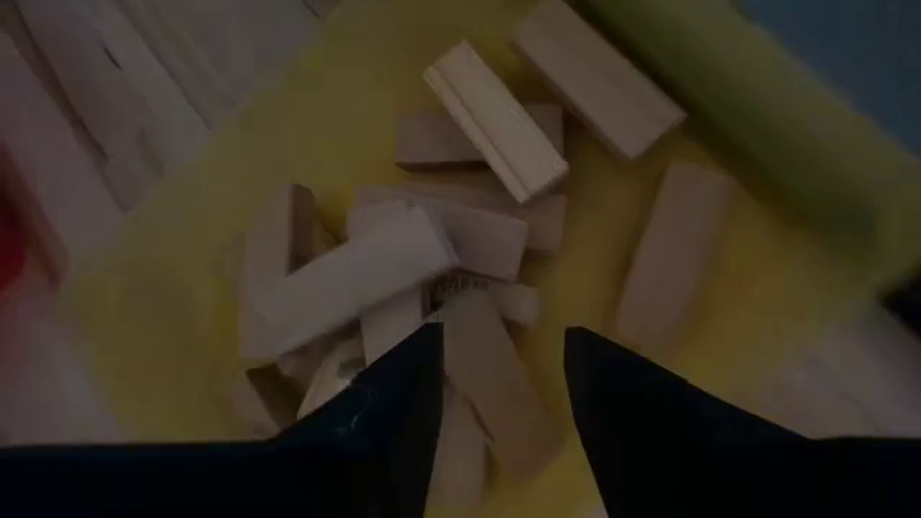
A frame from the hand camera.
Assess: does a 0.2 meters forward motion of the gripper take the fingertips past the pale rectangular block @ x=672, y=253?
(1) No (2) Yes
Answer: 2
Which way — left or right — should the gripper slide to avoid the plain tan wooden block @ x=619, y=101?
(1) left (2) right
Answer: 1
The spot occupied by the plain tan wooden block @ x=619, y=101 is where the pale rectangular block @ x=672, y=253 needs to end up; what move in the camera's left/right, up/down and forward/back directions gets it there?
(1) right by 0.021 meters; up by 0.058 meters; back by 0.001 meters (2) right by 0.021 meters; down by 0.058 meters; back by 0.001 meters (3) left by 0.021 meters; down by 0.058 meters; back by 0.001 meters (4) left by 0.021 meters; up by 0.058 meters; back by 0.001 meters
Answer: 4
